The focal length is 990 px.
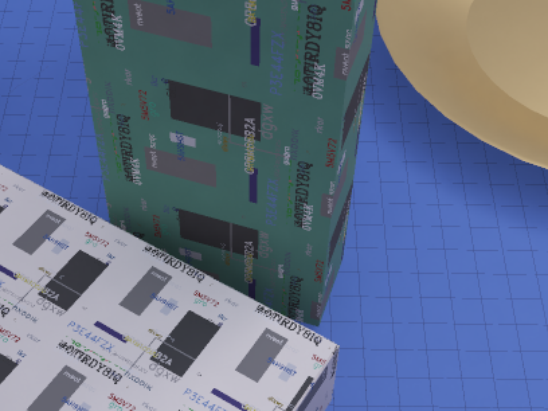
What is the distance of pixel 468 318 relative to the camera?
43.3cm

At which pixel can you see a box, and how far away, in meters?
(227, 69), 0.329 meters

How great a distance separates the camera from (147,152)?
1.232 ft

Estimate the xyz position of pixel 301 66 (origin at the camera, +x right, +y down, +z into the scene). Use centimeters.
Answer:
(0.9, -4.5, 31.7)

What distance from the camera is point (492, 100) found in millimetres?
510

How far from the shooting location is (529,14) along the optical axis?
0.56 meters

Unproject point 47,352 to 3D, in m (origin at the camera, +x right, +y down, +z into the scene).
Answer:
(-0.084, 0.055, 0.367)

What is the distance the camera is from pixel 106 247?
0.40 m

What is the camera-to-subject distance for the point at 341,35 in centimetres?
30.3

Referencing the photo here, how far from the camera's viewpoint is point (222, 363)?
0.36m

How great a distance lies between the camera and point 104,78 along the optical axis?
1.155 ft
